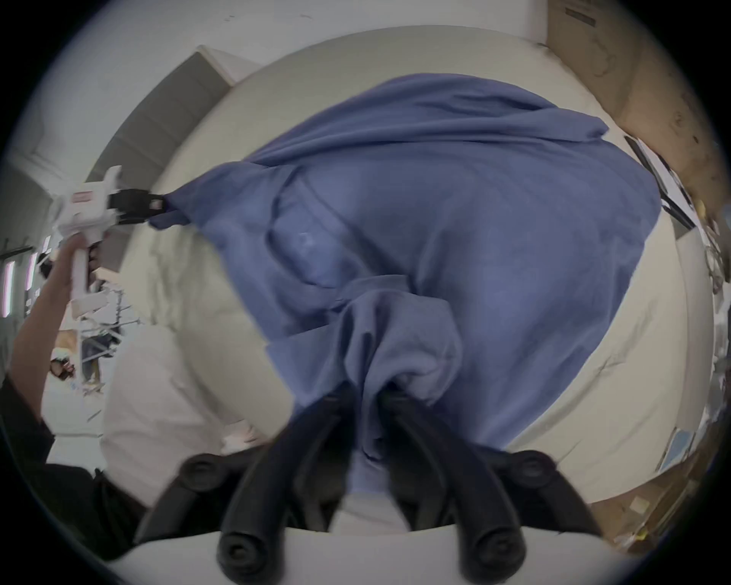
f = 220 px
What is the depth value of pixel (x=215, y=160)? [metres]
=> 0.302 metres
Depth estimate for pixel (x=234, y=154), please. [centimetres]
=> 27.9 centimetres
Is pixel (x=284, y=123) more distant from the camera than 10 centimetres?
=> yes
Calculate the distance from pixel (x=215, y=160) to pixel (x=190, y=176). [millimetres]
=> 101 millimetres
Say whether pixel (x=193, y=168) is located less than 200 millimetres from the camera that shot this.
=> no
